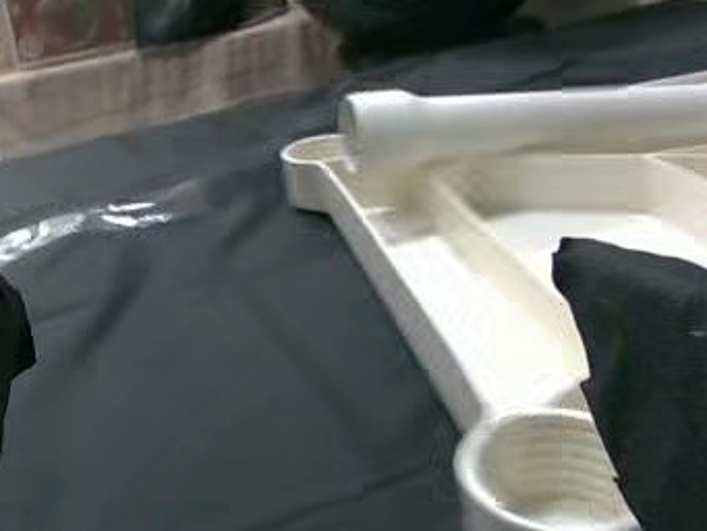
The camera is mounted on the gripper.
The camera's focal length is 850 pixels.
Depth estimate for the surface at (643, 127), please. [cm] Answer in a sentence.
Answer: The surface at (643, 127) is at a depth of 50.3 cm.
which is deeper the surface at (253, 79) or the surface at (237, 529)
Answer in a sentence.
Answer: Checking the surface at (253, 79) against the surface at (237, 529), the farther from the camera turns out to be the surface at (253, 79).
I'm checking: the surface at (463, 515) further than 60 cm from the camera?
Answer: nope
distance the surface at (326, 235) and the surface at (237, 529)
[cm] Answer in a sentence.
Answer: The vector from the surface at (326, 235) to the surface at (237, 529) has a length of 23.9 cm.
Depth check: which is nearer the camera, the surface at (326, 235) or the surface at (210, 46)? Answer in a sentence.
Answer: Of the surface at (326, 235) and the surface at (210, 46), nearest the camera position is the surface at (326, 235).
